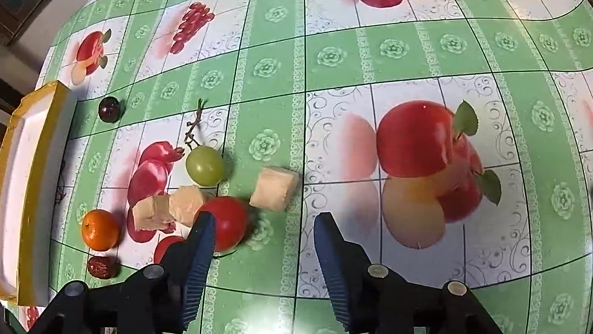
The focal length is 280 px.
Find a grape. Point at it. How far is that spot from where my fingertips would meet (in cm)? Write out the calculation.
Where the fingertips would meet: at (265, 223), depth: about 12.9 cm
Grape: at (204, 163), depth: about 17.8 cm
Ahead = object depth - fingertip depth = 17.8 - 12.9 = 4.9 cm
Right of the fingertips: about -3.9 cm
Down from the fingertips: about -2.6 cm
Total distance = sqrt(ahead^2 + right^2 + down^2) = sqrt(4.9^2 + (-3.9)^2 + (-2.6)^2) = 6.8 cm
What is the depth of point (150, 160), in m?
0.230
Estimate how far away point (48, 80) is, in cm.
37.1
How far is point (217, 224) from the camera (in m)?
0.151
